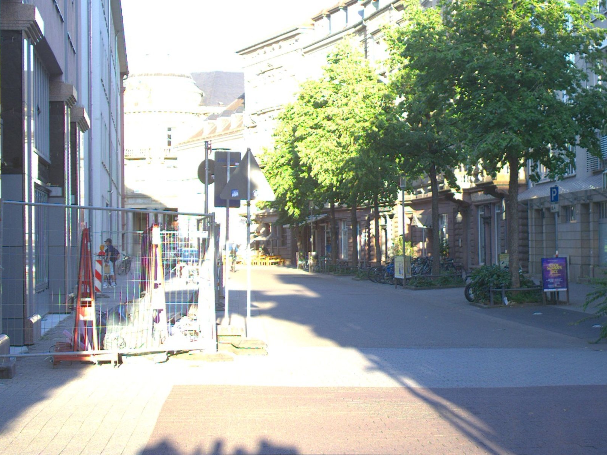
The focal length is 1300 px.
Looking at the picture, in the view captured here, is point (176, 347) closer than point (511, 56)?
Yes

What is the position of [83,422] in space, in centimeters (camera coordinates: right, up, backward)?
(-193, -170, -1143)

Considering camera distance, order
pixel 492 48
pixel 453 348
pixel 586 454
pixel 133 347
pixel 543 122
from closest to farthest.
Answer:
pixel 586 454 < pixel 133 347 < pixel 453 348 < pixel 543 122 < pixel 492 48

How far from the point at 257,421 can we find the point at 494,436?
2.21m

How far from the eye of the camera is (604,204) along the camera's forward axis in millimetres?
46072

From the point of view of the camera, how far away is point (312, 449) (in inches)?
399

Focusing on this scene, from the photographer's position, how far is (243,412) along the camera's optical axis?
39.6 feet

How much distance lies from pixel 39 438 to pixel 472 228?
57.5 m

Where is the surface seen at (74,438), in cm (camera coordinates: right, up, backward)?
(-189, -173, -1075)

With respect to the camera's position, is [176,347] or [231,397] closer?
[231,397]

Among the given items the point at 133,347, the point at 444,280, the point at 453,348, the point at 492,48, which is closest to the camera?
the point at 133,347

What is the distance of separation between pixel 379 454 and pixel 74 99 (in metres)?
23.0

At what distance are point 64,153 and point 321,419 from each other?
20.8 metres

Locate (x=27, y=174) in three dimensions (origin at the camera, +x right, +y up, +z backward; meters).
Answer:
(-4.45, 0.85, -21.03)

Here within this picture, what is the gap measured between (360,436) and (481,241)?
54.9 metres

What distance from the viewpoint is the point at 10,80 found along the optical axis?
17.3m

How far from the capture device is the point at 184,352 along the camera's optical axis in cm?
1875

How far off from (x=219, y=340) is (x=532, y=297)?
18.8 metres

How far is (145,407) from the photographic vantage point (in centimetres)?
1234

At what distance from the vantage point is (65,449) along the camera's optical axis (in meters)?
10.3

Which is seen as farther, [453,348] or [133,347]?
[453,348]

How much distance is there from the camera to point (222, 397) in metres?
13.1

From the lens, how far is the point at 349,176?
62957mm
